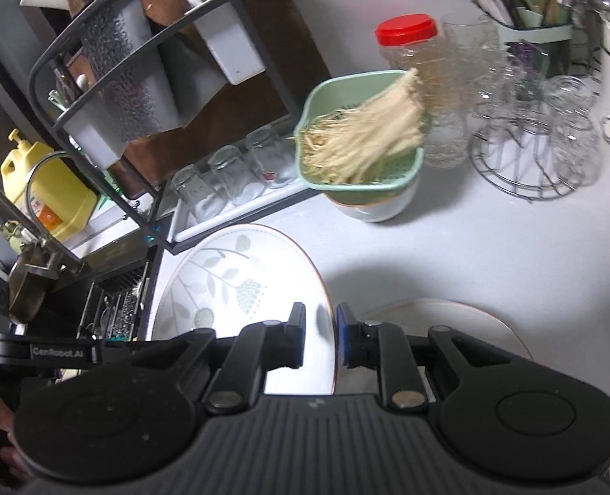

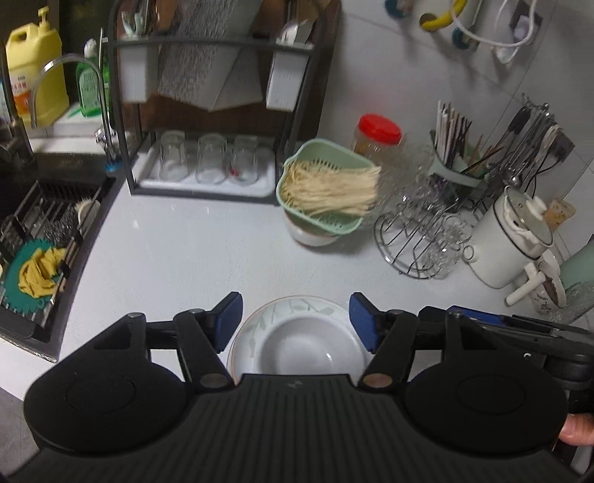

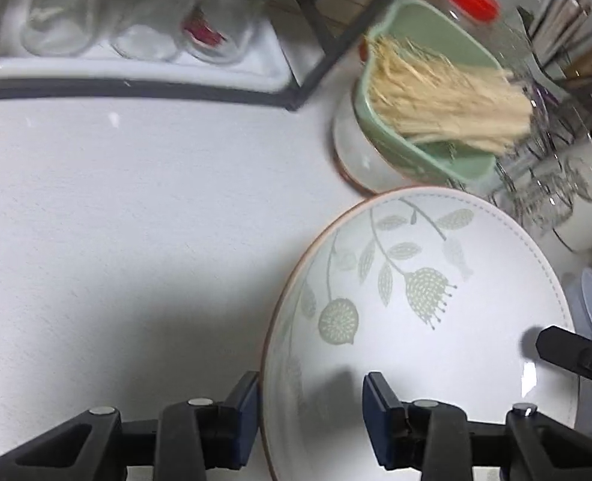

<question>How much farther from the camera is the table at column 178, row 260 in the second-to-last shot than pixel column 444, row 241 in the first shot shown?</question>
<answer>8.8 centimeters</answer>
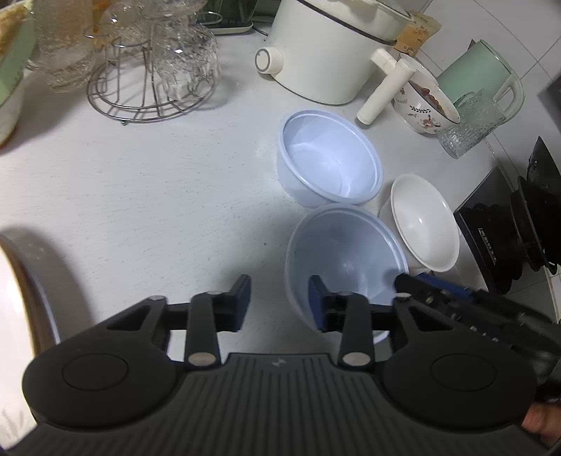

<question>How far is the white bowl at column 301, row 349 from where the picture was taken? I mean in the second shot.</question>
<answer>32.1 centimeters</answer>
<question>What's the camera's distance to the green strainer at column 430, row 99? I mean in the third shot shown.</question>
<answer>32.5 centimeters</answer>
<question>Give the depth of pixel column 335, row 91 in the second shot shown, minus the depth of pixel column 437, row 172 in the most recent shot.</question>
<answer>10.4 centimeters</answer>
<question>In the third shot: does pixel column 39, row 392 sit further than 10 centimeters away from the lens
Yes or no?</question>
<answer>Yes</answer>
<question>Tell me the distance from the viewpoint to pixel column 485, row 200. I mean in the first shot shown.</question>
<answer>32.0 centimeters</answer>
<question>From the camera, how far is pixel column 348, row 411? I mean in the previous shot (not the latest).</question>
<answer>17.5 centimeters</answer>
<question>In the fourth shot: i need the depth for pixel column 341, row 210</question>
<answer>20.5 centimeters</answer>
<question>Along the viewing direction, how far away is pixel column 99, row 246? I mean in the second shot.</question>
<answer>37.6 centimeters</answer>
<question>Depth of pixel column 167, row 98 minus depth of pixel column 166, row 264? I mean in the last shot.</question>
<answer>6.3 centimeters</answer>
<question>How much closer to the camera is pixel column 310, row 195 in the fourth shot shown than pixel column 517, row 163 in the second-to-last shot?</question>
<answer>27.9 centimeters</answer>
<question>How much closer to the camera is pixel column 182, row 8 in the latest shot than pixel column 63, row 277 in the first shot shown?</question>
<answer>50.2 centimeters</answer>
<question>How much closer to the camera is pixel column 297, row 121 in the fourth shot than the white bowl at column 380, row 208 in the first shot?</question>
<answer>4.2 centimeters</answer>
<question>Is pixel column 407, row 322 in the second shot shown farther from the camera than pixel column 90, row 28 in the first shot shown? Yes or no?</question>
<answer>No</answer>
